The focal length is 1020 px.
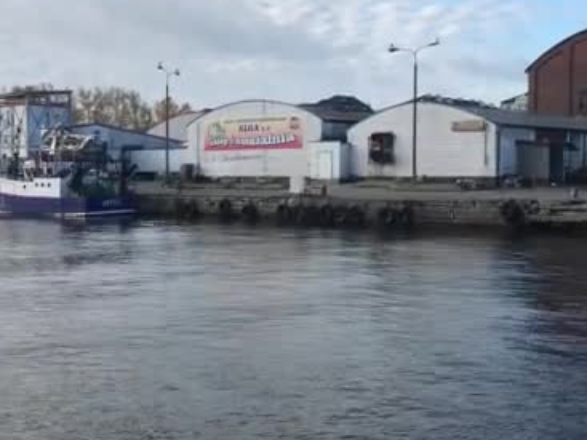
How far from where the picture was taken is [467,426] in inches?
461

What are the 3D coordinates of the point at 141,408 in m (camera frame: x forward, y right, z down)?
(12.37, -1.86, 2.31)

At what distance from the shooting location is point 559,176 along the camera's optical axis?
62.2m

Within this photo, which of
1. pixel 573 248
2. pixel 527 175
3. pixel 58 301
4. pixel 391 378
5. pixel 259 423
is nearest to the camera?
pixel 259 423

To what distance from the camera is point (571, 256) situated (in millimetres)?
33297

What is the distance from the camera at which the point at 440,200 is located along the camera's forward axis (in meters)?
49.1

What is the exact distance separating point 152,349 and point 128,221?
132 ft

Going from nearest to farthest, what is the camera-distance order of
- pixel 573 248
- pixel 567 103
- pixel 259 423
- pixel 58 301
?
pixel 259 423 → pixel 58 301 → pixel 573 248 → pixel 567 103

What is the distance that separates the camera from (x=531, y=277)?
27.0 metres

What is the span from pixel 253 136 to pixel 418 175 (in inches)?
525

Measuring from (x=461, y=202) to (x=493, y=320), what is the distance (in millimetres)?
29079

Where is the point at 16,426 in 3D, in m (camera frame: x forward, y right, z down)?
(11.56, -3.19, 2.38)

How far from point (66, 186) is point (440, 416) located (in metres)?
51.7

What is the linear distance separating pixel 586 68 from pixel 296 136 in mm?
26216

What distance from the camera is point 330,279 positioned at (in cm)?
2640

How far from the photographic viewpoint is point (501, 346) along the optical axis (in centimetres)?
1665

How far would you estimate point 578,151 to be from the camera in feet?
213

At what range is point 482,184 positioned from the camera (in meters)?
57.4

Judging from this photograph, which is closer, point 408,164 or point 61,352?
point 61,352

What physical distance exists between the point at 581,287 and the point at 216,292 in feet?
28.8

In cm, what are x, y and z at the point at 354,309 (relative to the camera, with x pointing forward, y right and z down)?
(2063, 122, 181)

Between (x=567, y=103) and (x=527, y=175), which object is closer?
(x=527, y=175)

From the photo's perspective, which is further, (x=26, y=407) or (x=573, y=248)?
(x=573, y=248)
